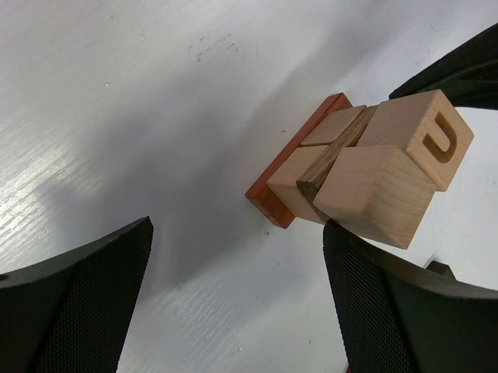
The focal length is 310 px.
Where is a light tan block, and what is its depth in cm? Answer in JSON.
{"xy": [376, 192], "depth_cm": 10.8}
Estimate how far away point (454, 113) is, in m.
0.12
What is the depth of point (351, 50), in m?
0.21
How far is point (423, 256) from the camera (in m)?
0.26
